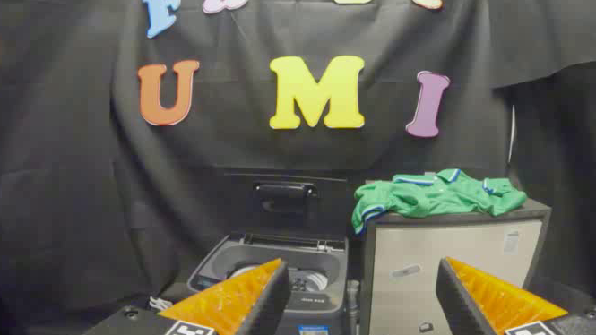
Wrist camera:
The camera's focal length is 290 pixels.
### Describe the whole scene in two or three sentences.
A gripper with orange fingers faces a grey machine that looks like a top-loading washer, next to a box-like cabinet with a silver front. A green garment with blue and white trim lies on top of the cabinet. Behind them hangs a black cloth decorated with large colourful letters.

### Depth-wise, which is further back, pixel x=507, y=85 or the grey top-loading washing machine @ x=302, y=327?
Pixel x=507, y=85

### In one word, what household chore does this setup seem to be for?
Laundry

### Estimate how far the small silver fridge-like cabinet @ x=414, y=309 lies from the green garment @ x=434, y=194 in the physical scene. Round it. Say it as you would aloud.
Thirty-one centimetres

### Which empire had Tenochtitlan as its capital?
The Aztec Empire

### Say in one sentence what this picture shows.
It shows a gripper's view of a green garment on a silver-fronted cabinet beside what looks like a washing machine, with colourful letters on a black cloth behind.

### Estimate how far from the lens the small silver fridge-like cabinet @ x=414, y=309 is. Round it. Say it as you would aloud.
Fifty-three centimetres

